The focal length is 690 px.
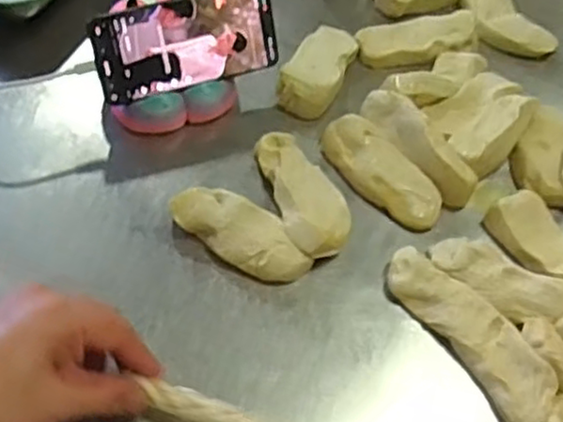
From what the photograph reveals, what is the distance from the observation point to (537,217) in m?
0.57

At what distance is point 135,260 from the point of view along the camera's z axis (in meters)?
0.53

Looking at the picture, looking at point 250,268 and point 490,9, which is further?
point 490,9

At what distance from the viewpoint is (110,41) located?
0.57m

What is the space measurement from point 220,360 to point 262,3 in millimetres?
316

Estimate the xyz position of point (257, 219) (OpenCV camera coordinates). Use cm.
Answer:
(-1.9, 0.6, 53.1)

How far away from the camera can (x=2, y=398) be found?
0.37m

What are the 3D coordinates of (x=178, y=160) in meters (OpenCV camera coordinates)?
(-0.097, -0.048, 0.642)

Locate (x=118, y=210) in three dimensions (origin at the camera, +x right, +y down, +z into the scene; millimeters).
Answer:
(-133, -1, 556)

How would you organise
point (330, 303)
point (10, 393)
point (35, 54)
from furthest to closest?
point (35, 54), point (330, 303), point (10, 393)

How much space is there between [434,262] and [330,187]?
0.329 ft

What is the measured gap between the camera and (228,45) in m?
0.61

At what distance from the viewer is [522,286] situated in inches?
20.72

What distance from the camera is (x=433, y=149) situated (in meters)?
0.58

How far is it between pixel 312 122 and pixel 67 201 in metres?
0.24

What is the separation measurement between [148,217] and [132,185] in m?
0.04

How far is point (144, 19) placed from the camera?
571 mm

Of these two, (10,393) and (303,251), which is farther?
(303,251)

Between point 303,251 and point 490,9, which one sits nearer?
point 303,251

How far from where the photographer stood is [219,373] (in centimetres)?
48.5

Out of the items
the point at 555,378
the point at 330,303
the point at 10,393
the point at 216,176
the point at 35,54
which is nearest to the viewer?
the point at 10,393

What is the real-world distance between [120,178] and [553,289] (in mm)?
349

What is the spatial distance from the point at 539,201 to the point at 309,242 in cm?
19.4
